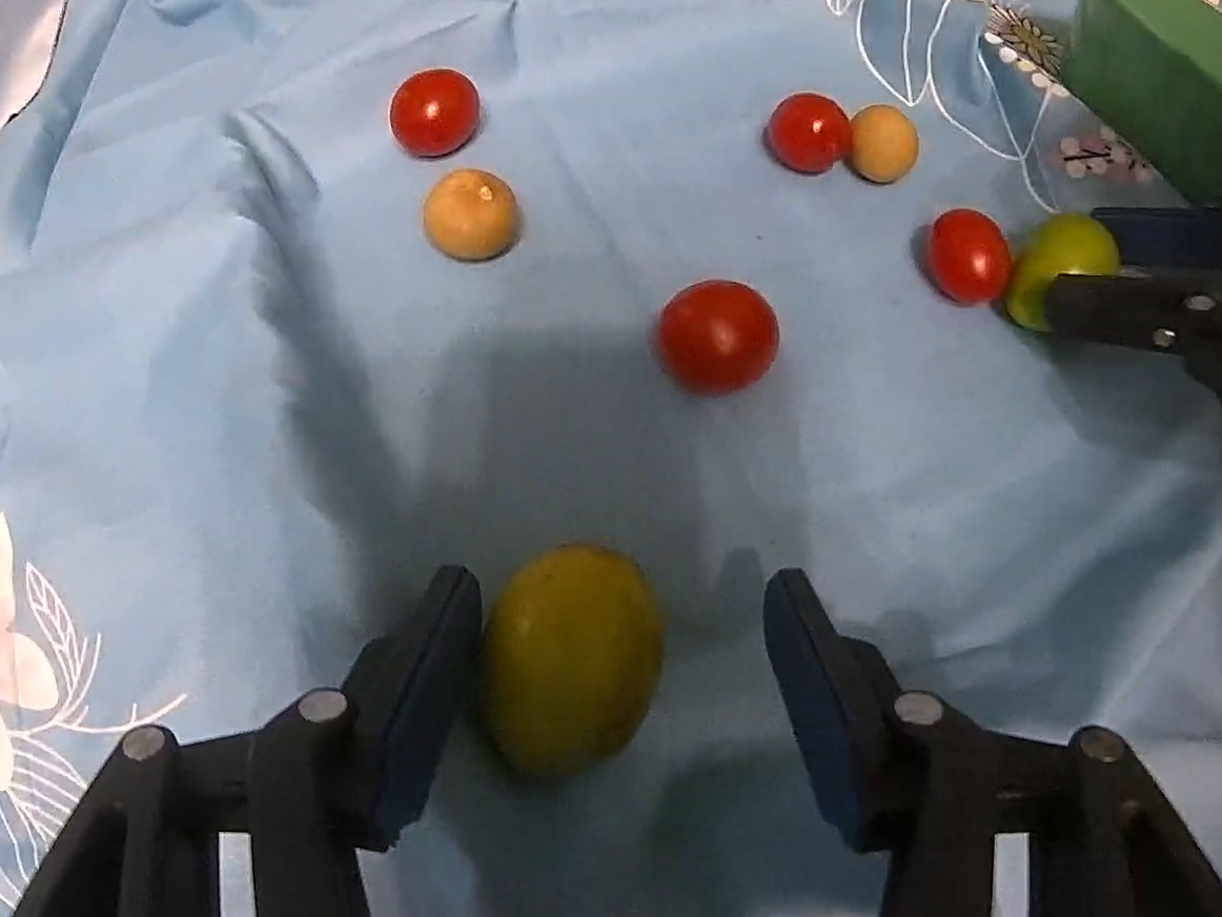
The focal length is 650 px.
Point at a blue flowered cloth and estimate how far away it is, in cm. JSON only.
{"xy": [178, 409], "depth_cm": 14.4}
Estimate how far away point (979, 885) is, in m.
0.043
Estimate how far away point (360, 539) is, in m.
0.115
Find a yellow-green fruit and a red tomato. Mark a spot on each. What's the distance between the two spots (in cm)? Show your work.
Yellow-green fruit: at (575, 642), depth ≈ 9.9 cm
Red tomato: at (715, 338), depth ≈ 14.5 cm
Offset in the image plane ≈ 6.1 cm
Depth offset = 14.5 - 9.9 = 4.6 cm
Straight-line distance = √(offset in the image plane² + depth offset²) = √(6.1² + 4.6²) = 7.6 cm
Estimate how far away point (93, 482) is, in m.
0.141
